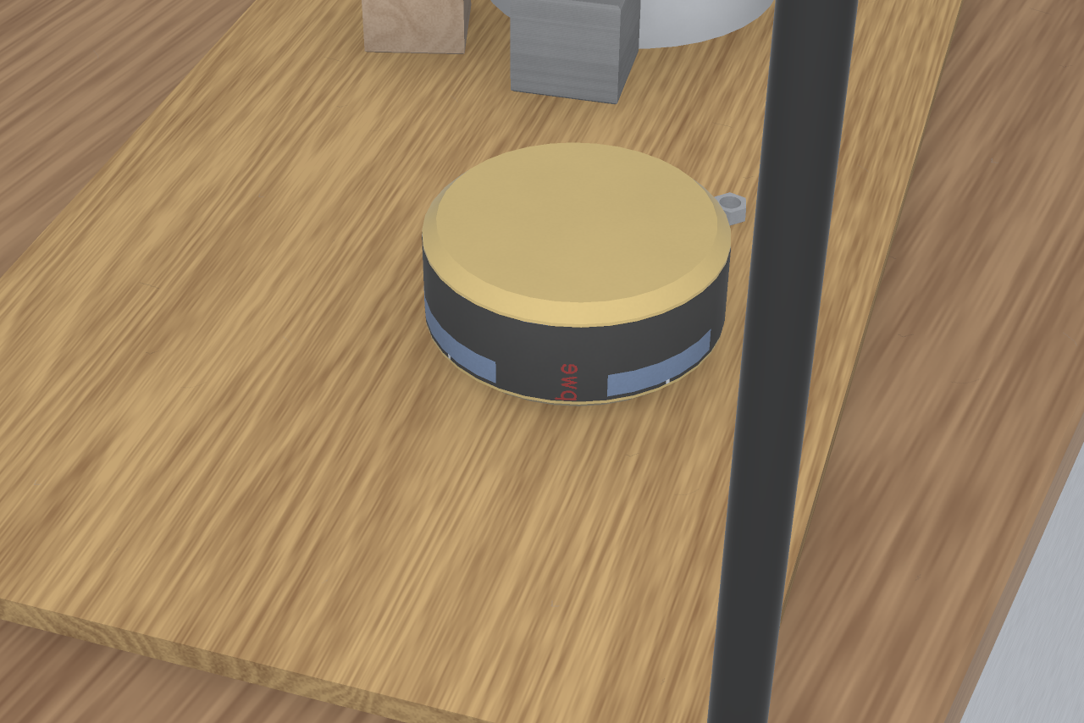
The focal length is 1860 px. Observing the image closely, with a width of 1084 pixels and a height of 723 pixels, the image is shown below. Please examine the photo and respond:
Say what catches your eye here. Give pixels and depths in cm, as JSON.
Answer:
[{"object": "can", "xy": [575, 273], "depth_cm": 48.9}]

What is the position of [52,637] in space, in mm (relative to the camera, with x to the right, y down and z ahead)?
(-117, 66, 446)

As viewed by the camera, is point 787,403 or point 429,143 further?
point 429,143

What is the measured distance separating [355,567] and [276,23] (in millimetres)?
277

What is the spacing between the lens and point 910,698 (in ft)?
1.42

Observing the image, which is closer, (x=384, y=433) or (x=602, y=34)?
(x=384, y=433)

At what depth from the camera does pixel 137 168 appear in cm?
59.1

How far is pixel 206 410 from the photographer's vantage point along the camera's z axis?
19.66 inches

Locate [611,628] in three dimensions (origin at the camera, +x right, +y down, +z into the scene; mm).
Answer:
(16, 63, 439)

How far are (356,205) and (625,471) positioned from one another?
145mm

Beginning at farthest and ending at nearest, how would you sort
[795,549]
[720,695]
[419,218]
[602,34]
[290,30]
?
[290,30] → [602,34] → [419,218] → [795,549] → [720,695]

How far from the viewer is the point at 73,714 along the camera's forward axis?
1.402 ft

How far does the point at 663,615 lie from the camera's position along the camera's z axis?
442 mm

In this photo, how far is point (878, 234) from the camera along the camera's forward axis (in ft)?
1.85

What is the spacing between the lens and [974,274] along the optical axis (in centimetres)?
56.3

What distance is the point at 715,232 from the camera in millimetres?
505

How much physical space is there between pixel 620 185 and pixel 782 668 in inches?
5.95

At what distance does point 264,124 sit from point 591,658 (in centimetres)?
25.4
